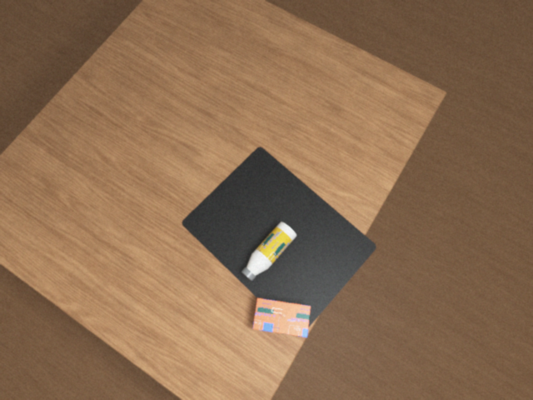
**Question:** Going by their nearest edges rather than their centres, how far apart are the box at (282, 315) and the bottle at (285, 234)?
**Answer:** Approx. 0.037 metres

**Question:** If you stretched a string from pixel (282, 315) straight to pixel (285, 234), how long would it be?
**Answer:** Approx. 0.163 metres

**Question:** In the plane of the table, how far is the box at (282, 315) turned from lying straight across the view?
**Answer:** Approx. 8 deg

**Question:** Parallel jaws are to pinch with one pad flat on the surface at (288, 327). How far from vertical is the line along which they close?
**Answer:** Approx. 0 deg

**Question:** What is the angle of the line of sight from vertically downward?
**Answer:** Approx. 17 deg

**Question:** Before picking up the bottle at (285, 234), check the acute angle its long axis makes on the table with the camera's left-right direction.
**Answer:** Approx. 48 deg

